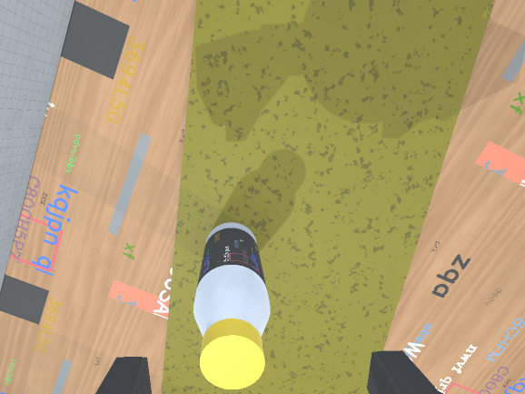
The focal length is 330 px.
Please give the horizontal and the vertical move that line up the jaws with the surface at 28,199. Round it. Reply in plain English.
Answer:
Move the gripper 18 centimetres to the left and 2 centimetres up.
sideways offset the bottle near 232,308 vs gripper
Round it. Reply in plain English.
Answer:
1 centimetre to the left.
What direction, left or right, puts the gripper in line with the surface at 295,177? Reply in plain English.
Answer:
That's right.
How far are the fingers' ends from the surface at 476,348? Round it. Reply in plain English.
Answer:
The fingertips are 31 centimetres from the surface at 476,348.
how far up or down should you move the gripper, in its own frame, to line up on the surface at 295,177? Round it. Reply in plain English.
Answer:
4 centimetres up in the wrist view.
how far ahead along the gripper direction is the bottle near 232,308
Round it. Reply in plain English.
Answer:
Approximately 5 centimetres.
